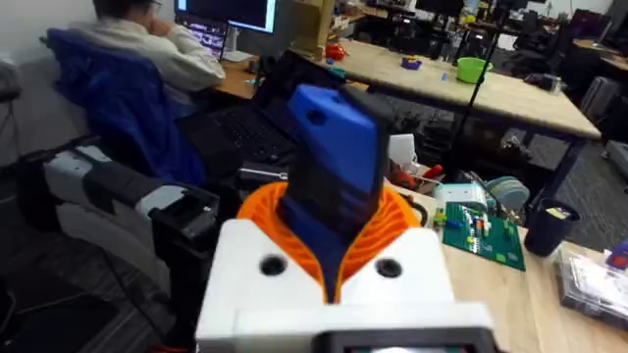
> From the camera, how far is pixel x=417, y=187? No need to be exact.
Its depth is about 3 ft.
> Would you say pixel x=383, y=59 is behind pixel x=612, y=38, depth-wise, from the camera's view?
no
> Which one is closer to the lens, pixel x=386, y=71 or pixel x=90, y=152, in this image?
It looks like pixel x=90, y=152 is nearer.
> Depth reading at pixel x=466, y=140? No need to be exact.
Pixel x=466, y=140 sits about 8 ft away.
